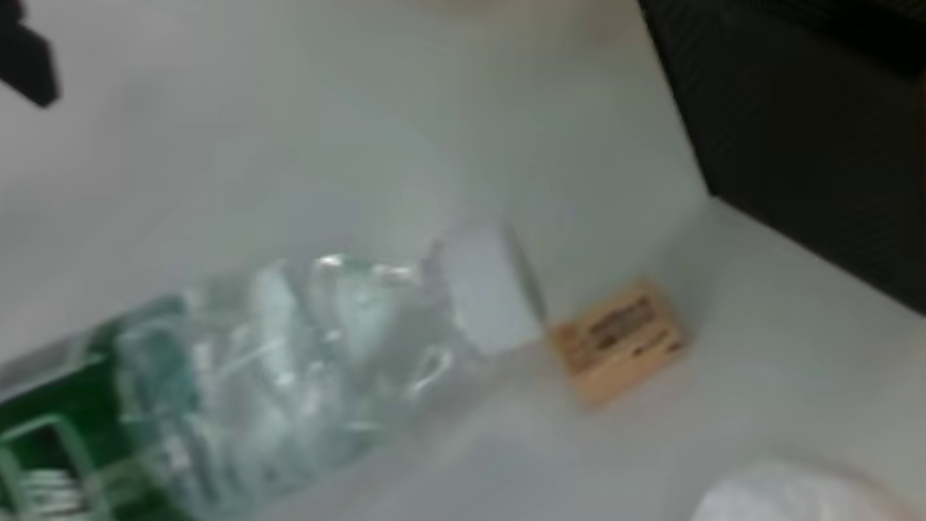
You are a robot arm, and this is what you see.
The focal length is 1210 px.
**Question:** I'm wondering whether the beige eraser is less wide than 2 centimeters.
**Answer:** No.

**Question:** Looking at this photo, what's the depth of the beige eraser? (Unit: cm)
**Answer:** 32.1

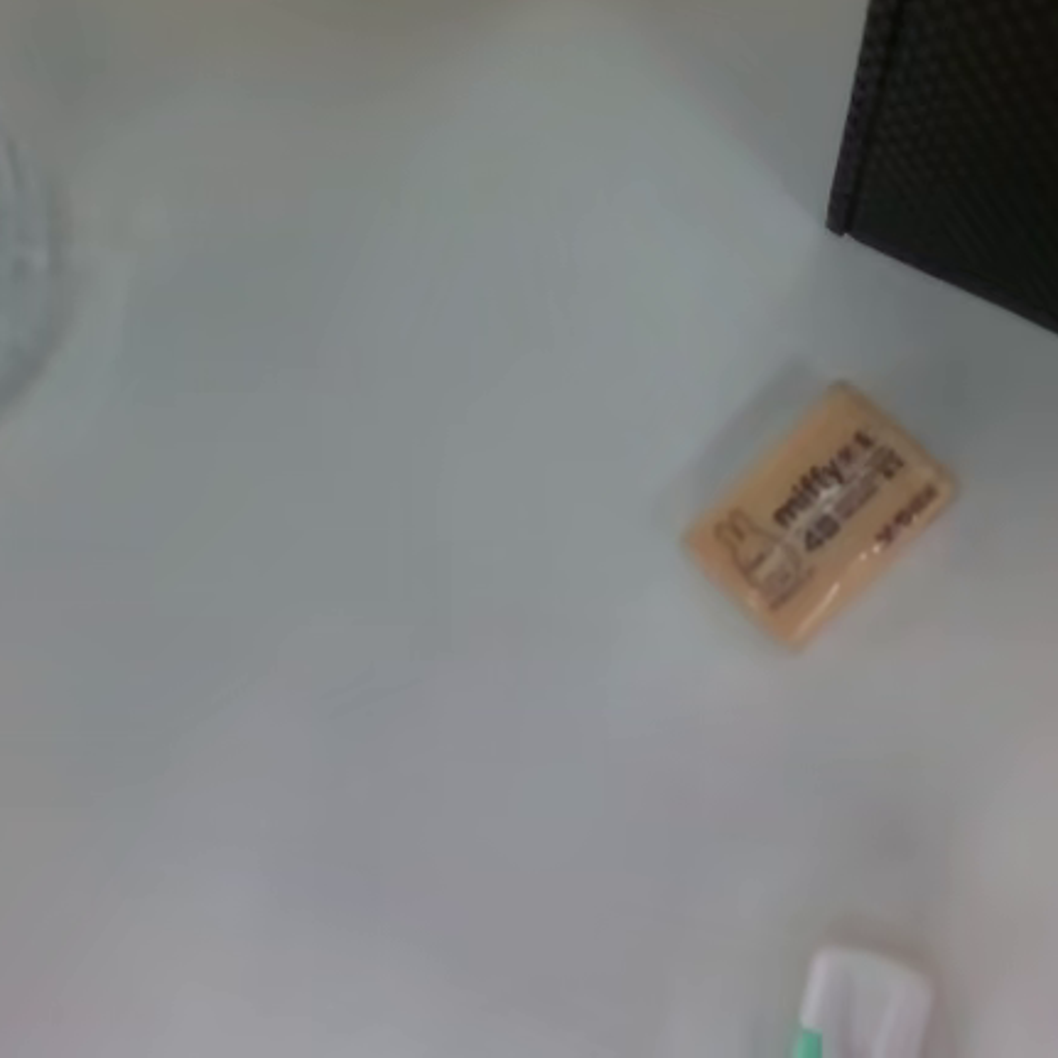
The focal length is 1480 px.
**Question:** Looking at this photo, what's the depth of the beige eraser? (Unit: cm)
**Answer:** 20.3

